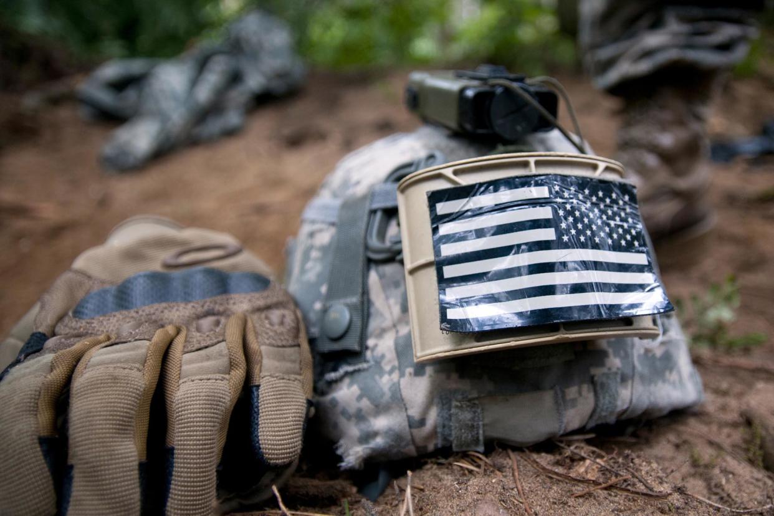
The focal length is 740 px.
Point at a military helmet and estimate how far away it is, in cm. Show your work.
Pixel: (450, 385)
Endpoints: (288, 246), (654, 416)
Apparent span = √((654 − 288)² + (416 − 246)²) = 404 px
True span ≈ 23.0 cm
Distance from the camera = focal length × true span ÷ apparent span = 740 × 23.0 ÷ 404 = 42.1 cm
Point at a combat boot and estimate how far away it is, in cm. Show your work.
Pixel: (668, 154)
Endpoints: (662, 73), (675, 240)
Apparent span = √((675 − 662)² + (240 − 73)²) = 168 px
True span ≈ 17.0 cm
Distance from the camera = focal length × true span ÷ apparent span = 740 × 17.0 ÷ 168 = 74.9 cm
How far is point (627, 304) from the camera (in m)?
0.371
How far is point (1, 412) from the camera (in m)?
0.346
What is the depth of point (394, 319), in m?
0.431
